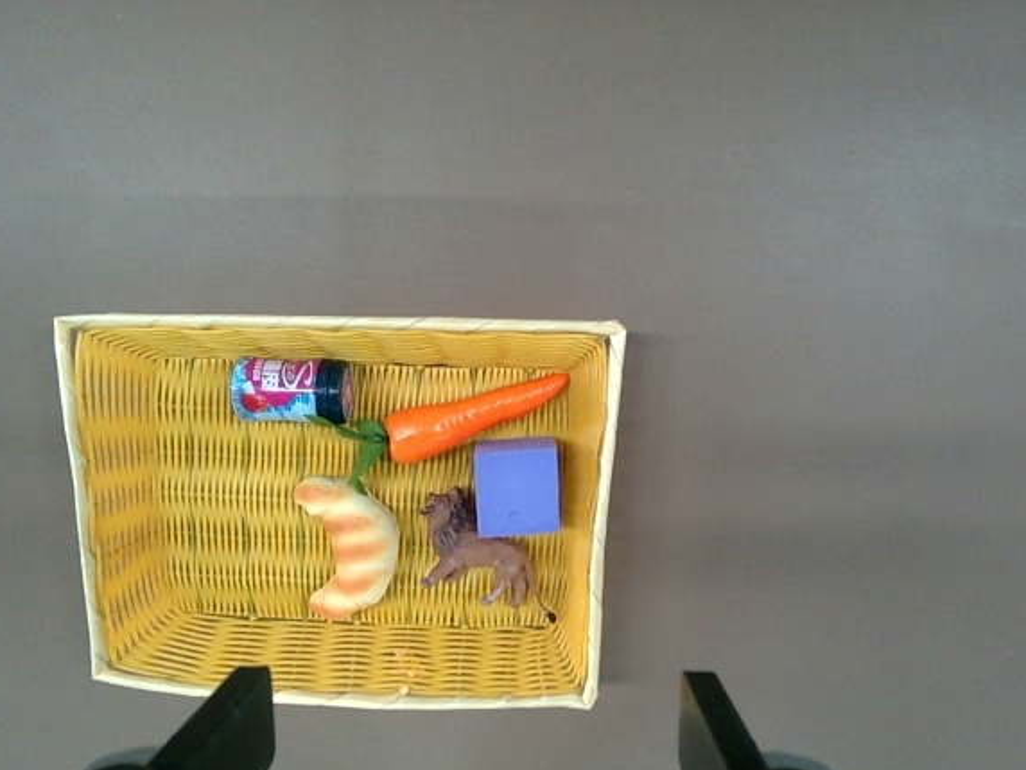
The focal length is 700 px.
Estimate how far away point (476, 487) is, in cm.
49.9
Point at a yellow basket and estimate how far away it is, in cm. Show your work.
Position in the image: (338, 327)
Edge pixels: (75, 509), (606, 516)
Apparent span = sqrt((606 - 75)^2 + (516 - 509)^2) = 531 px
Actual span: about 38.8 cm
Distance = focal length * actual span / apparent span = 700 * 38.8 / 531 = 51.1 cm
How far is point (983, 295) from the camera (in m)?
0.53
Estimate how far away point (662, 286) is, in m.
0.53
